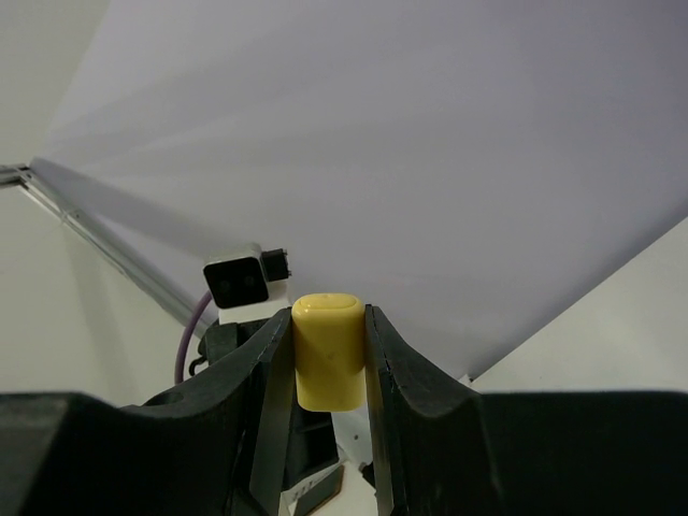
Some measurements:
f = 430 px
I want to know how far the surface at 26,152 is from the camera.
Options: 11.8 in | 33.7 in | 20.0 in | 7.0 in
33.7 in
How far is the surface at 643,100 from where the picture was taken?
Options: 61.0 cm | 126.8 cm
61.0 cm
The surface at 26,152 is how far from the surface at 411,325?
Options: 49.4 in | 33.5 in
33.5 in
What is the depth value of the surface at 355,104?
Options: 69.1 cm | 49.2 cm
69.1 cm
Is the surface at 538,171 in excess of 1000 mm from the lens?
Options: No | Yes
No
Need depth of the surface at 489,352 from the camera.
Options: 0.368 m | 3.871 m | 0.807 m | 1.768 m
0.807 m
